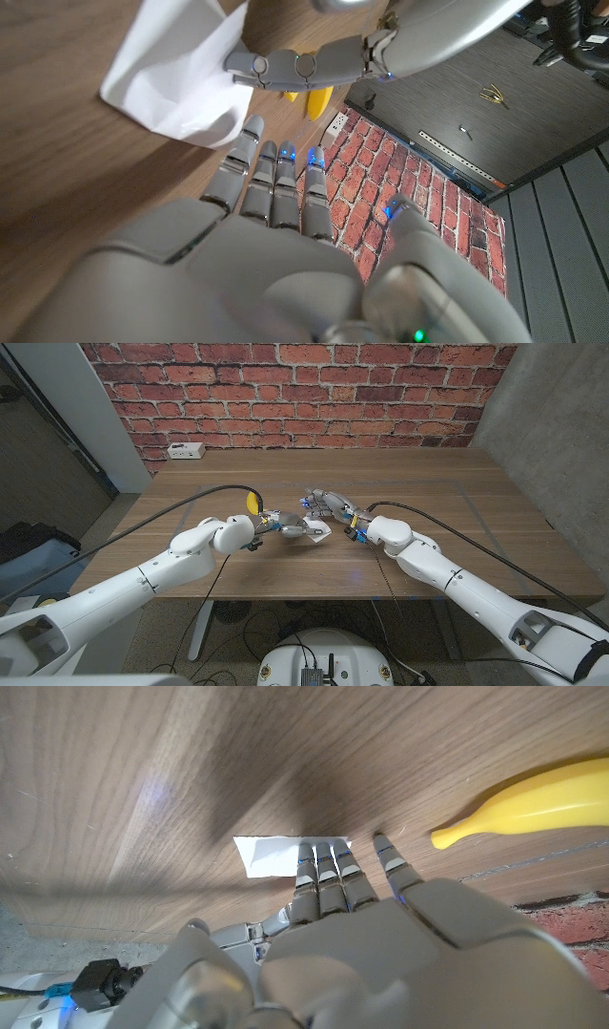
The spot at (228, 798) or the spot at (210, 750), farther from camera?
=> The more distant is the spot at (228, 798).
Between the spot at (395, 712) and the banana at (532, 806), which is at greater depth?
=> The banana at (532, 806), by depth.
Please report the distance between the lens and the spot at (166, 710). Give it in m.
=> I'd say 0.083m.
Give the depth of the spot at (521, 727) relative to the camera. Give it in m.
=> The camera is 0.092m from the spot at (521, 727).
how far away is the spot at (274, 713) from the camera in this shot
Give it in m.
=> 0.085m, roughly.
what depth is the spot at (150, 741) at
Give it in m.
=> That's 0.093m.
I'm wondering how far the spot at (210, 750) is from the banana at (532, 806). Give it in m.
=> Around 0.162m.
